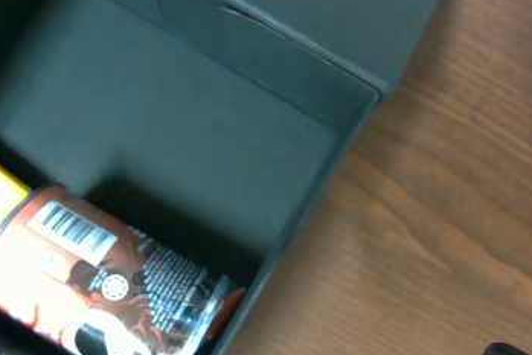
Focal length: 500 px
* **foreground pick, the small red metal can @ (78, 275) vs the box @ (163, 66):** the small red metal can
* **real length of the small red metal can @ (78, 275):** 4.0in
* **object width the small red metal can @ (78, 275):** 2.4in
